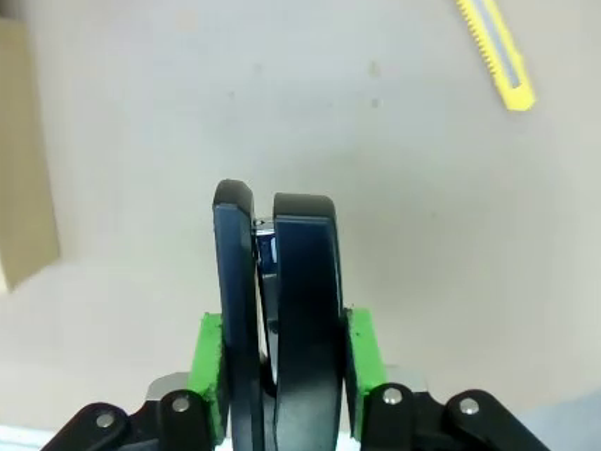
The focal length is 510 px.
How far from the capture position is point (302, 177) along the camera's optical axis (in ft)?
1.141

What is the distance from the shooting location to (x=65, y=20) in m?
0.317

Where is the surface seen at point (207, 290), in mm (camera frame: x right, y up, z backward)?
(-68, -48, -367)

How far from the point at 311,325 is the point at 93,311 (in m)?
0.290

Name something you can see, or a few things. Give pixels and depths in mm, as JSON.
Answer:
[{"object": "stapler", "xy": [301, 276], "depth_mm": 132}]

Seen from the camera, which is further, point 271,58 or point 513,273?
point 513,273

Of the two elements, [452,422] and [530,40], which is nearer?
[452,422]

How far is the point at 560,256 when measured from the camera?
36.4 cm

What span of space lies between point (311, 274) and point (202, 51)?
9.54 inches

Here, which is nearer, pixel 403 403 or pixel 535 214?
pixel 403 403

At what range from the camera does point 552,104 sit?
336 mm

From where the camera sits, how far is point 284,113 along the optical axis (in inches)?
13.25

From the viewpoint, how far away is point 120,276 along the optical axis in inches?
14.34

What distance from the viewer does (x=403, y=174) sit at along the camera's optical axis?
0.348m

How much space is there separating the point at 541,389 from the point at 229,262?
0.372m

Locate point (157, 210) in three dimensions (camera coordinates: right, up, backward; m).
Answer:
(-0.101, 0.011, -0.352)

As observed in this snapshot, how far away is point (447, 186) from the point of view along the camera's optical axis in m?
0.350

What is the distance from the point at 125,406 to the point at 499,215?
0.334 metres
